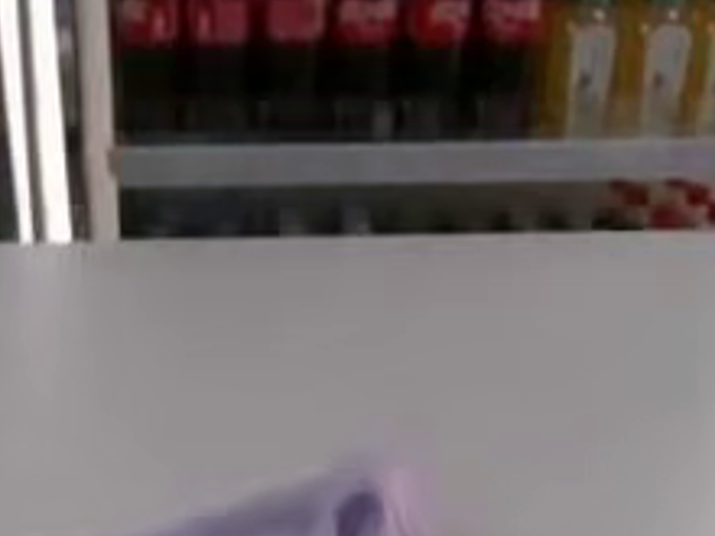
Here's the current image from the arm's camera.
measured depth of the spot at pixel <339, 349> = 458mm
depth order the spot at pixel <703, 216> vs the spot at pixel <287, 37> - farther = the spot at pixel <703, 216>
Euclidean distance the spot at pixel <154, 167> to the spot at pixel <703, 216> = 647mm
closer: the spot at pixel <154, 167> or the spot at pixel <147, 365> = the spot at pixel <147, 365>
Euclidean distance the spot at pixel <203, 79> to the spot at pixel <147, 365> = 684mm
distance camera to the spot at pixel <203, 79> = 1075mm
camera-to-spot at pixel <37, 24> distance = 916mm
